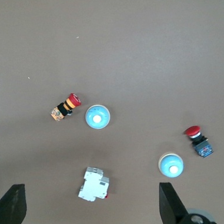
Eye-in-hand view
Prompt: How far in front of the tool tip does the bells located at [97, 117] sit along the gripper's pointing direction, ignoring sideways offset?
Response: 0.40 m or so.

